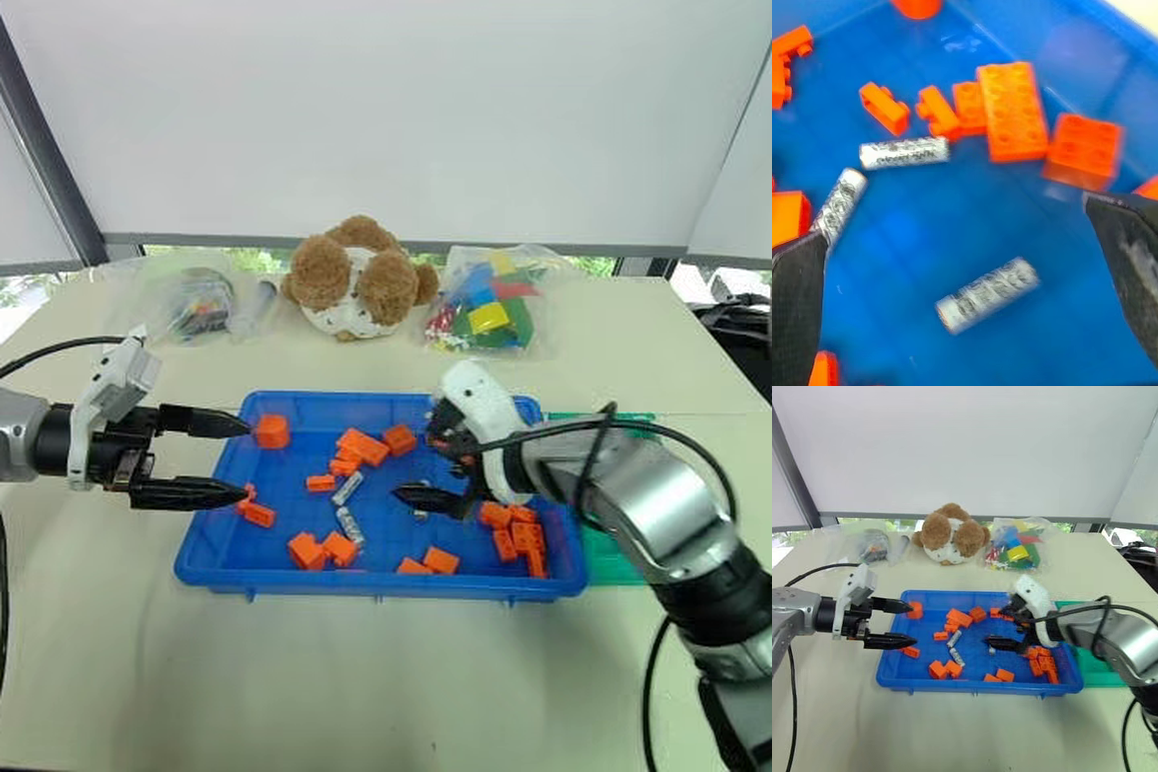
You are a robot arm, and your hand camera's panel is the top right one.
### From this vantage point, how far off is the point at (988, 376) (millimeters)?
around 172mm

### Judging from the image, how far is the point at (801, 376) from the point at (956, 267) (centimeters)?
around 12.2cm

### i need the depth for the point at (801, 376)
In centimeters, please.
around 7.3cm

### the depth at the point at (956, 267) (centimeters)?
around 19.2cm

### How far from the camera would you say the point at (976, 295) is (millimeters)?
around 183mm

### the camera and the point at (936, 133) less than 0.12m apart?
no

